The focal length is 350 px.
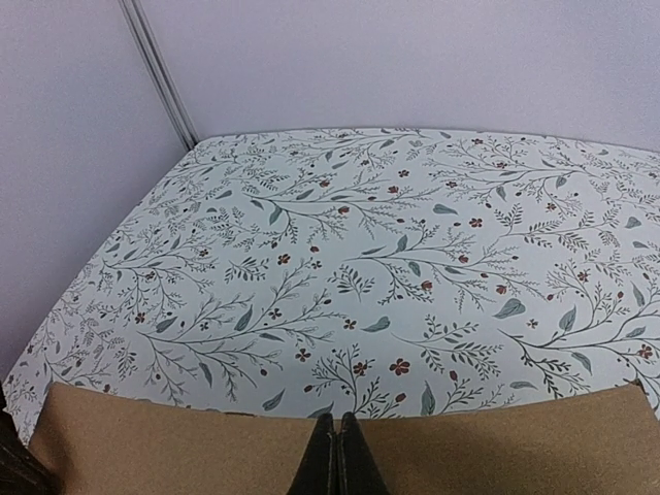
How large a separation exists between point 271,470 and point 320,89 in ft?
2.020

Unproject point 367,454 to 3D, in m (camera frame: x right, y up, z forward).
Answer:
(0.008, -0.048, 0.071)

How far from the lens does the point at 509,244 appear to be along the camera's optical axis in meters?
0.360

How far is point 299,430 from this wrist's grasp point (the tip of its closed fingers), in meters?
0.015

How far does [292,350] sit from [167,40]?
2.233 ft

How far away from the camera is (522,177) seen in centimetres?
43.2

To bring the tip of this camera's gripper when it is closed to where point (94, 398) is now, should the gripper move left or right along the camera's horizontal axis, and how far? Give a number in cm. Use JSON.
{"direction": "left", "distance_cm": 10.7}

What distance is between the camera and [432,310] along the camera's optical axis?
0.328 metres

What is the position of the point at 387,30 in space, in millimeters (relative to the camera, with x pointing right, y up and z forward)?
(87, 336, 476)

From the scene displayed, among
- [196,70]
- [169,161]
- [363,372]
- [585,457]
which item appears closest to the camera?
[585,457]

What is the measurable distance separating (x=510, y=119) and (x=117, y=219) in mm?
773

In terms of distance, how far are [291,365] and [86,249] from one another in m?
0.522

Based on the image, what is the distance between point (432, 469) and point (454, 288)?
27.6cm

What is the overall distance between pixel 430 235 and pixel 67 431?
0.382 m

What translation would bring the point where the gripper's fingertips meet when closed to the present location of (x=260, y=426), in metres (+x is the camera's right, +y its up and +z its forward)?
(-0.025, -0.007, 0.011)

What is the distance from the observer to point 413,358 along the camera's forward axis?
0.299 metres

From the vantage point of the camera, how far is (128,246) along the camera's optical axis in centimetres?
53.2

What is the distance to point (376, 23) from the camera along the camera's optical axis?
0.472 metres

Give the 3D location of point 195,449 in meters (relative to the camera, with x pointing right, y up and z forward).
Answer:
(-0.047, -0.070, 0.101)

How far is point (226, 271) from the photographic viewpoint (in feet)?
1.420

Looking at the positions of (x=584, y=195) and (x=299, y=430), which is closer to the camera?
(x=299, y=430)

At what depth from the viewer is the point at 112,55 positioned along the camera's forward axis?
55.7 centimetres

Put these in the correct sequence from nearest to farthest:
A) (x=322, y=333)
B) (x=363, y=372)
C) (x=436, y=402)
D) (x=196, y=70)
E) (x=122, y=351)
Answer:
(x=436, y=402)
(x=363, y=372)
(x=322, y=333)
(x=122, y=351)
(x=196, y=70)

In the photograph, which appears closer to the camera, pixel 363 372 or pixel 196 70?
pixel 363 372

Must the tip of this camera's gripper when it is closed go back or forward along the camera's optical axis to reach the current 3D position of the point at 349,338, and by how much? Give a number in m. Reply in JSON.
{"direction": "forward", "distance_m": 0.236}

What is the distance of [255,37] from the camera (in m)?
0.557

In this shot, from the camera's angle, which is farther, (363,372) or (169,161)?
(169,161)
